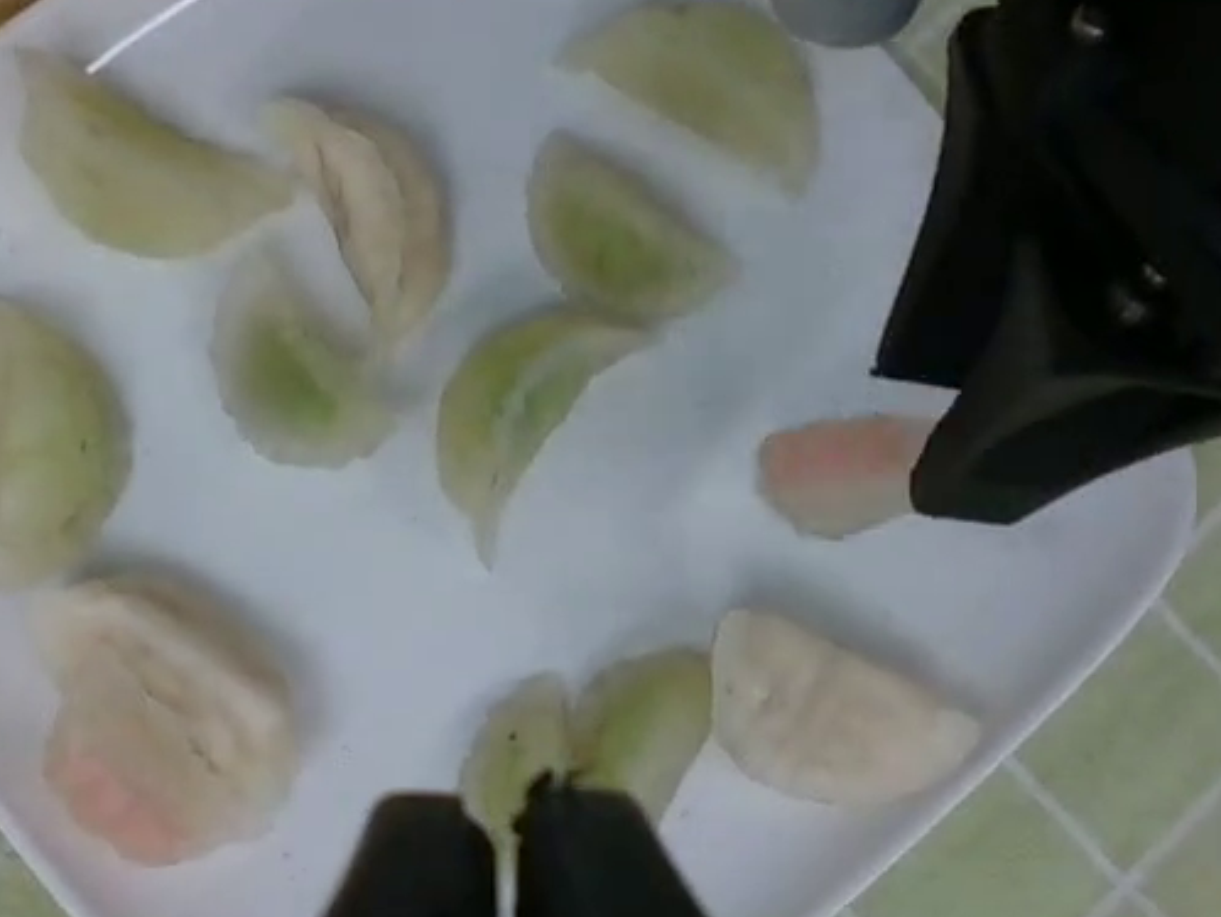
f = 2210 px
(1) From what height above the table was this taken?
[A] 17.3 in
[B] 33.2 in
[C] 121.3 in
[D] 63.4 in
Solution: [A] 17.3 in
